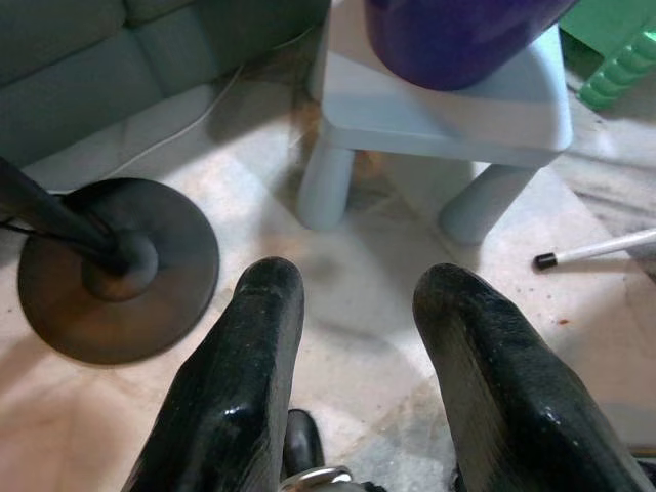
How far away from the viewer does pixel 588,168 sit? Report lengths in m. About 0.830 meters.
Could you tell me how far apart pixel 588,168 and pixel 353,445 really are? Report lengths in m. About 0.701 meters.
What distance separates pixel 416,394 from the camera? Report lengths in m. About 0.663 meters.
